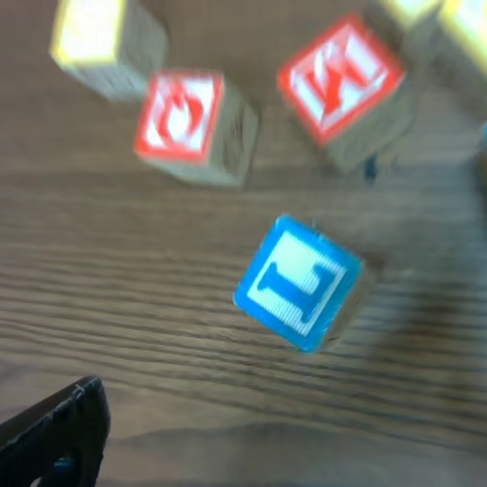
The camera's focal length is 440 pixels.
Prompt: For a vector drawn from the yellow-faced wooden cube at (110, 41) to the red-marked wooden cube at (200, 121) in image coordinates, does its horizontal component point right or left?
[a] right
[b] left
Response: [a]

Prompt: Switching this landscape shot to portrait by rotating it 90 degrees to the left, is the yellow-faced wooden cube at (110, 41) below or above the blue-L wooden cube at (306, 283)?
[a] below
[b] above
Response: [a]

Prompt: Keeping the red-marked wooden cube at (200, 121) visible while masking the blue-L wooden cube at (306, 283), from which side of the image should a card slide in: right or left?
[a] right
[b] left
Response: [a]

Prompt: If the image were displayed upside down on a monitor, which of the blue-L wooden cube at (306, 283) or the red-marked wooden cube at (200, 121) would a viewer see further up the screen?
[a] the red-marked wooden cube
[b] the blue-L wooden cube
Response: [b]

